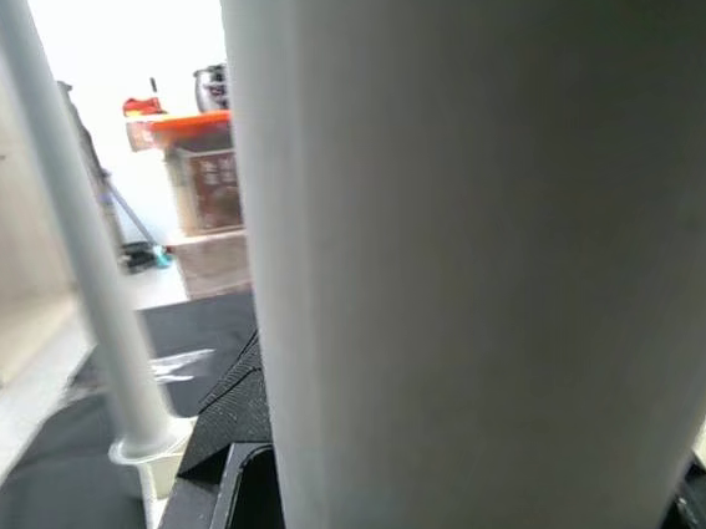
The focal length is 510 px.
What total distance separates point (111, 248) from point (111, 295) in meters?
0.033

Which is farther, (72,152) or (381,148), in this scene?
(72,152)

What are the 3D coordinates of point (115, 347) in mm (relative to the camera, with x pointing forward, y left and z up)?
(354, 167, -58)

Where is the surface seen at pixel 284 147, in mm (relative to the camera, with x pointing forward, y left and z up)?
(44, 6, 10)

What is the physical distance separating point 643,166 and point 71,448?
559 mm

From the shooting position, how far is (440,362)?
0.047 meters

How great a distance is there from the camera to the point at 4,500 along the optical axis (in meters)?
0.423

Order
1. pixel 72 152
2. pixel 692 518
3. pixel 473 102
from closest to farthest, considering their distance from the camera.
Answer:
pixel 473 102 < pixel 692 518 < pixel 72 152

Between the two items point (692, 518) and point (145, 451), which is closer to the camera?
point (692, 518)

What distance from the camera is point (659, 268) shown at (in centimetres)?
4.1

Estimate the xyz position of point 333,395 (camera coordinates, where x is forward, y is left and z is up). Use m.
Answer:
(0.052, 0.002, -0.013)

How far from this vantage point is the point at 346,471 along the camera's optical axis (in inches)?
2.19

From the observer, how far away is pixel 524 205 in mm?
39

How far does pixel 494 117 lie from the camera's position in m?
0.037

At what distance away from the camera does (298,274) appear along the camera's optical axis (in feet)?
0.161

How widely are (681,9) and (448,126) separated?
17 millimetres

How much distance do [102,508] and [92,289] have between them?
0.611 ft

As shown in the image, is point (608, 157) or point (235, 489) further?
point (235, 489)

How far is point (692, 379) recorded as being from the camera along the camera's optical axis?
0.049 meters

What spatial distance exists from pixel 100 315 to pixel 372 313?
34.6 centimetres

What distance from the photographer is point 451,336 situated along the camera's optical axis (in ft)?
0.148

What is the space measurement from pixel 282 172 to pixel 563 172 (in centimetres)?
2.4

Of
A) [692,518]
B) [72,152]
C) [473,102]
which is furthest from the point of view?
[72,152]
